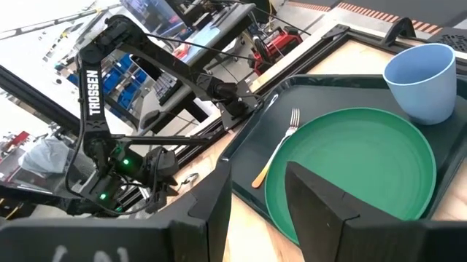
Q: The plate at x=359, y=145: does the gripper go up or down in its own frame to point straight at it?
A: The gripper should go down.
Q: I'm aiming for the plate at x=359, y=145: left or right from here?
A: From what I can see, right.
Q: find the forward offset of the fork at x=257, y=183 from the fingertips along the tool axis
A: Close to 34cm.
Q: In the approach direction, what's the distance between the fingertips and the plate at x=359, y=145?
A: Approx. 28cm.
